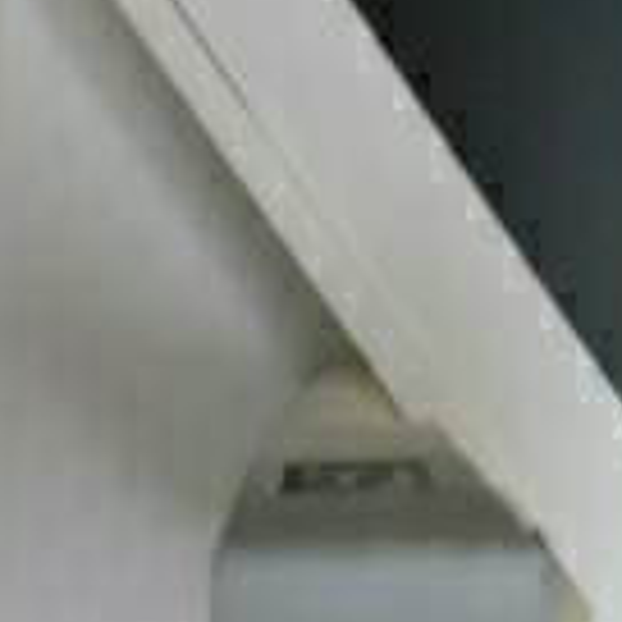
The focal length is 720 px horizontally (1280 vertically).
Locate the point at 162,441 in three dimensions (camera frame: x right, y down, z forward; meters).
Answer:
(-0.033, 0.016, 0.161)

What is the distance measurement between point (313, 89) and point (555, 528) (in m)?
0.064

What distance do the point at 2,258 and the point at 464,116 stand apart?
102 millimetres

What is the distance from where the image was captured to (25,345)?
161 millimetres

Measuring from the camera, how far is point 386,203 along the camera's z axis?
5.12 inches

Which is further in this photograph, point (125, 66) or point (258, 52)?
point (125, 66)

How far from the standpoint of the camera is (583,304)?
0.518ft

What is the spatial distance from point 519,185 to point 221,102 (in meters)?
0.067

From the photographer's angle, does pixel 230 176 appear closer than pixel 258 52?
No

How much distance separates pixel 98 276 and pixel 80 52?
0.027 meters

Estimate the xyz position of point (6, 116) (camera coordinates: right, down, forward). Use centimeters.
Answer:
(-6.5, -2.3, 15.7)

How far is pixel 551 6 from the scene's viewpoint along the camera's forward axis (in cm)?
15.3

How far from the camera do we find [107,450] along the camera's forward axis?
16.2cm

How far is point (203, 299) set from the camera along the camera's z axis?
15.8cm

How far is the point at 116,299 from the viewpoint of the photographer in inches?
6.27

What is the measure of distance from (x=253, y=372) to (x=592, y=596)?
7.3cm

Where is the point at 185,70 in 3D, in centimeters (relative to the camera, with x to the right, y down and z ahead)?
(-2.3, -2.4, 13.0)

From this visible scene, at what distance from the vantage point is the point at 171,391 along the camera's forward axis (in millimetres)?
160

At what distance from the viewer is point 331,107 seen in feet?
0.424

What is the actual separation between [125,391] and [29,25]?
4.8 centimetres

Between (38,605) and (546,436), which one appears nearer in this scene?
(546,436)
